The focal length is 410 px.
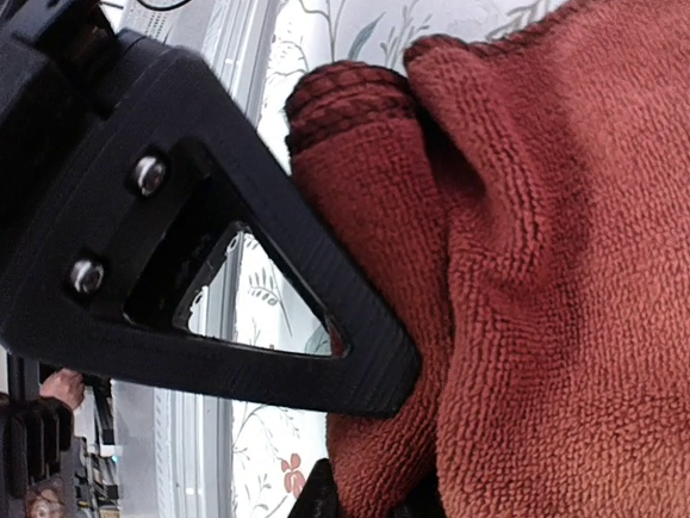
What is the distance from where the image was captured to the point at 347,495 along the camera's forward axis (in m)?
0.07

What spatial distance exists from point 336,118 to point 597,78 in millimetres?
52

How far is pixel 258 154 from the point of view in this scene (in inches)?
2.67

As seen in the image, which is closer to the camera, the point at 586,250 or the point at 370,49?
the point at 586,250

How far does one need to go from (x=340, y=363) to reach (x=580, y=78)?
7.0 cm

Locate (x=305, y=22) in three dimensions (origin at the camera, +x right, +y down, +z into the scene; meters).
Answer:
(-0.021, -0.119, 0.181)

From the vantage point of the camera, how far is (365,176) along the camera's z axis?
2.99 inches

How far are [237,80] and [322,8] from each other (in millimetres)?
100

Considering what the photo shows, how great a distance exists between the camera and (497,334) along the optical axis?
6.1 cm

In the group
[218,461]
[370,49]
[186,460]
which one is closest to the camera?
[370,49]

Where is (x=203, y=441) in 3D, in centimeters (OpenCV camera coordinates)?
(-8.7, 11.0, 22.1)

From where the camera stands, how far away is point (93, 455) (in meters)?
0.73

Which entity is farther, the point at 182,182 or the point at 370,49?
the point at 370,49

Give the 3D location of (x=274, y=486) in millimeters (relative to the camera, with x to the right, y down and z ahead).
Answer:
(-30, 94, 149)

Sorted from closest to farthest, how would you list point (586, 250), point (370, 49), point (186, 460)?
point (586, 250) → point (370, 49) → point (186, 460)

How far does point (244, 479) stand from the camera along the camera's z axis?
17.1 centimetres

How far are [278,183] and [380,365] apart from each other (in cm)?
3.7

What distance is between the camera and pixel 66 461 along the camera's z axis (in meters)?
0.09

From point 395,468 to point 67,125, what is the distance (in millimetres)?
86

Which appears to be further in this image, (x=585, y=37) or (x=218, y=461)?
(x=218, y=461)

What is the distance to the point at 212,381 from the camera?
0.07 meters

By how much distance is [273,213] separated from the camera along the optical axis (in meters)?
0.07

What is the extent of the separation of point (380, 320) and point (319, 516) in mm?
40
